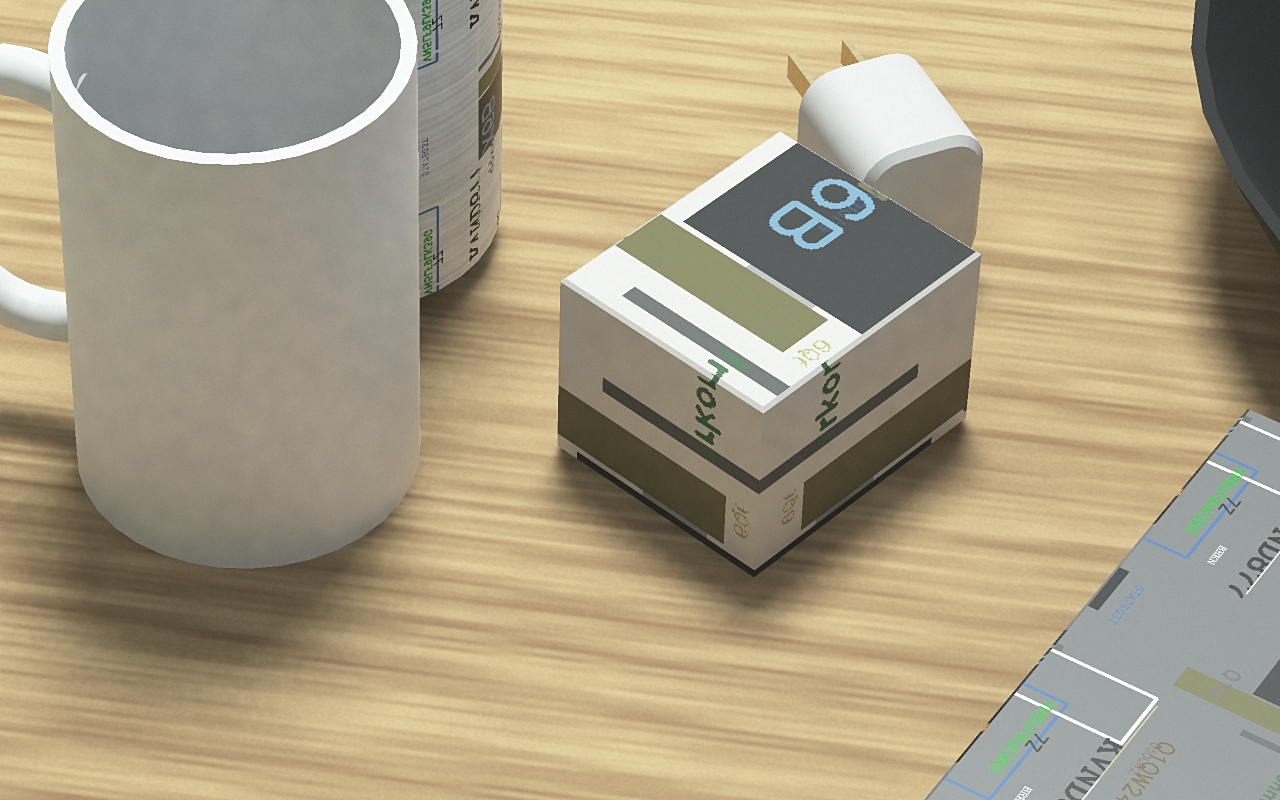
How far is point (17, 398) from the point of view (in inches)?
40.15

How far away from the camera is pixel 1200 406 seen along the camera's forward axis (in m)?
1.027

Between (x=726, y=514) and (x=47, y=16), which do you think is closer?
(x=726, y=514)

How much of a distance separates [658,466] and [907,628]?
2.33 inches

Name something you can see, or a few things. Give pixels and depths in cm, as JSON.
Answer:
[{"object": "box", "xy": [766, 351], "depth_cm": 96.8}]

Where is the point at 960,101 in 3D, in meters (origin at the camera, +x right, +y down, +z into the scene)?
(0.070, -0.065, 1.096)

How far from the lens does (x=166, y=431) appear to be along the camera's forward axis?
96.4cm

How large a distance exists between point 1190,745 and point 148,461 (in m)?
0.219

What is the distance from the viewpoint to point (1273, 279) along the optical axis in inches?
41.58

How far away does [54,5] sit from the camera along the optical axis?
1.113 meters

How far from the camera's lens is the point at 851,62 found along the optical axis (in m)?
1.066

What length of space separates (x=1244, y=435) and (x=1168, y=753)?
0.084 meters

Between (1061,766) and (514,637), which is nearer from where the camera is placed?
(1061,766)

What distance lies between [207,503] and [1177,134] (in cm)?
24.5

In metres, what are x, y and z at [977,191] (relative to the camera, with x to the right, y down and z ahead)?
(0.070, -0.043, 1.041)

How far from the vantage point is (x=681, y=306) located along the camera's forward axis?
977 mm

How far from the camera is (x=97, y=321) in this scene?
3.140 feet

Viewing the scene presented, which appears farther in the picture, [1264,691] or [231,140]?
[231,140]
